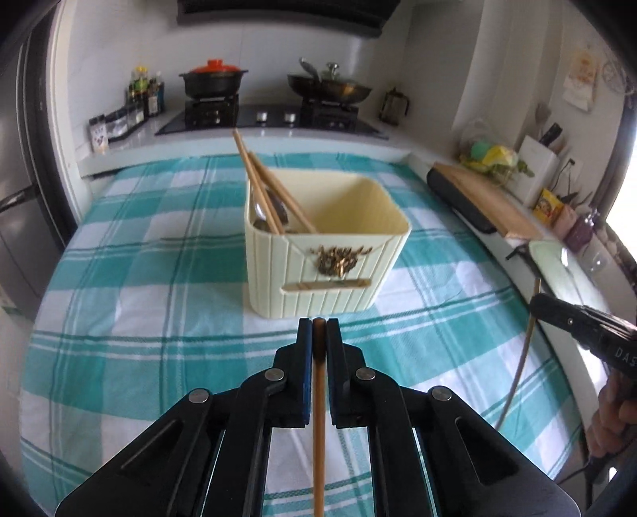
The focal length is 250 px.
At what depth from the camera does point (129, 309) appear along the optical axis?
0.243m

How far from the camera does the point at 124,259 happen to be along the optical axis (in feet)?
0.963

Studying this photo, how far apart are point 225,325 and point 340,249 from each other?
0.157 metres

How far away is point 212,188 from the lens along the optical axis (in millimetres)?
457

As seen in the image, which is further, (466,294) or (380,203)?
(466,294)

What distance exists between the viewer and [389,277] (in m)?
0.354

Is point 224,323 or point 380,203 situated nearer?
point 224,323

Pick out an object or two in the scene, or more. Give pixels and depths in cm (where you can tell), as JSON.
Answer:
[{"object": "black roll", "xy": [458, 199], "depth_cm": 52.0}, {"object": "cream ribbed utensil holder", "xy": [327, 259], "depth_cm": 21.9}, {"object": "wooden cutting board", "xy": [486, 199], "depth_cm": 48.7}, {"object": "teal checked tablecloth", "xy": [131, 318], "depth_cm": 23.6}, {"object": "wooden chopstick", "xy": [319, 418]}, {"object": "stove", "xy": [271, 117]}]

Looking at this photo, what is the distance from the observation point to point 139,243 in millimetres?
322

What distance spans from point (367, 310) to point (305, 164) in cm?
43.1

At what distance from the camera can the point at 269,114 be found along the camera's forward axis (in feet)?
2.479

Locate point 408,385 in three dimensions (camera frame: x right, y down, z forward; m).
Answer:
(0.104, 0.139, 0.241)

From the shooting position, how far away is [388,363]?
25.8 cm

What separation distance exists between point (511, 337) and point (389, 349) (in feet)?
0.789

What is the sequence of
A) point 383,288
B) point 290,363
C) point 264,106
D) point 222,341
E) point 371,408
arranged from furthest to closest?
point 264,106 > point 383,288 > point 222,341 > point 290,363 > point 371,408

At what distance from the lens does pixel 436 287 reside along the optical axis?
35.6 cm

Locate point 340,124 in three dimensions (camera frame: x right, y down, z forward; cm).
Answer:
(8.1, -47.9, 75.1)

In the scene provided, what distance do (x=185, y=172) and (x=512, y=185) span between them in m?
1.073
